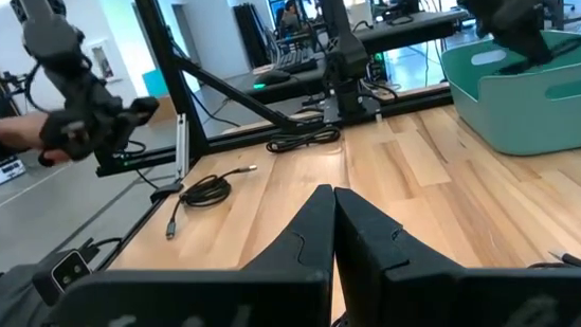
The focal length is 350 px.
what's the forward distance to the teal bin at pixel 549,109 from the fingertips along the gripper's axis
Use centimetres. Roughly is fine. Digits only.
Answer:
30
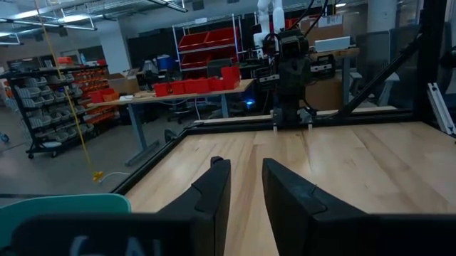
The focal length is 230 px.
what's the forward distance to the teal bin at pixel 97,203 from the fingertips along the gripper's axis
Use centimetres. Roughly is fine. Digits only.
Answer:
13
